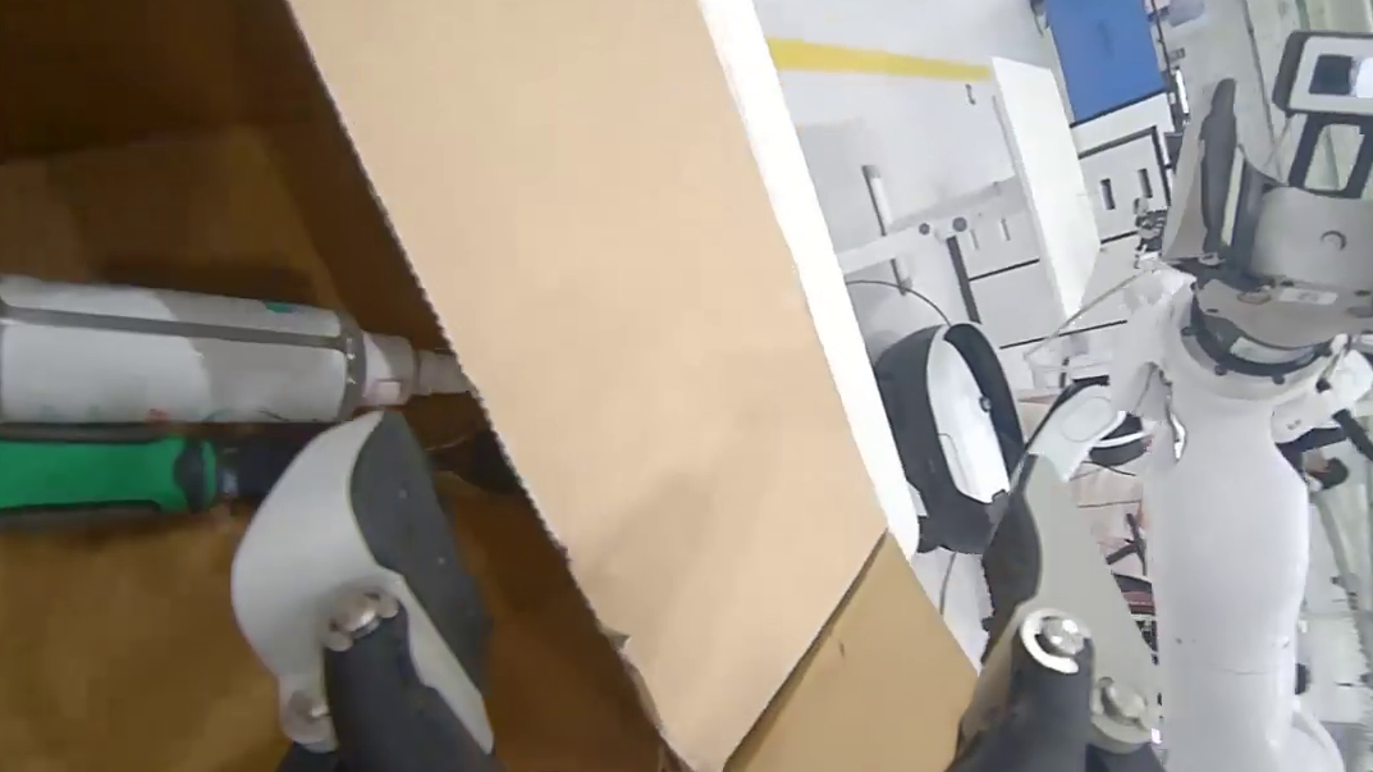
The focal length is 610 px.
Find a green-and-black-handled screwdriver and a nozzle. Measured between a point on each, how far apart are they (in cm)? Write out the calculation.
Green-and-black-handled screwdriver: pixel (50, 478), depth ≈ 15.2 cm
Nozzle: pixel (158, 362), depth ≈ 16.1 cm
Difference across the image ≈ 4.0 cm
Depth difference = 16.1 − 15.2 = 0.9 cm
Distance = √(difference across the image² + depth difference²) = √(4.0² + 0.9²) = 4.1 cm
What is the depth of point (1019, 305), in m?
2.939
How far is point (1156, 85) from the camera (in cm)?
499.8
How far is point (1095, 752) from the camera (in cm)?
7.9
